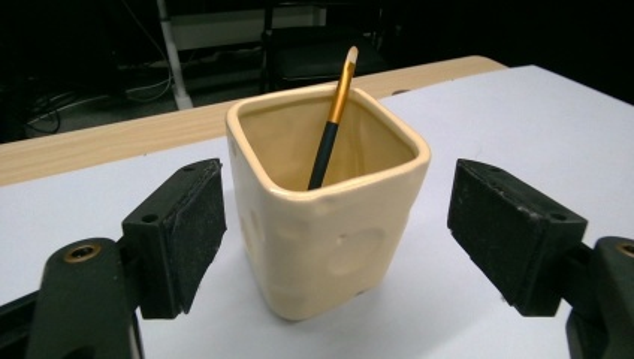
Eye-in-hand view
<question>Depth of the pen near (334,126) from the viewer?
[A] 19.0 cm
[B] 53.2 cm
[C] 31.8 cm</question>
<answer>A</answer>
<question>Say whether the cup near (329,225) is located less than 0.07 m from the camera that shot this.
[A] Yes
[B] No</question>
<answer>B</answer>
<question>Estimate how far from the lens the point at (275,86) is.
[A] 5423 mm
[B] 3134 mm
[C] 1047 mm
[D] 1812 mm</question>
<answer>C</answer>
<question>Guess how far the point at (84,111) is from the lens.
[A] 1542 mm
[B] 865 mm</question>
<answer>A</answer>
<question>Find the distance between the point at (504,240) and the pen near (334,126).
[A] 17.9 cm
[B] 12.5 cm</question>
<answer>B</answer>
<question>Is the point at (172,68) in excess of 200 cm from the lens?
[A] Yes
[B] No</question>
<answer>B</answer>
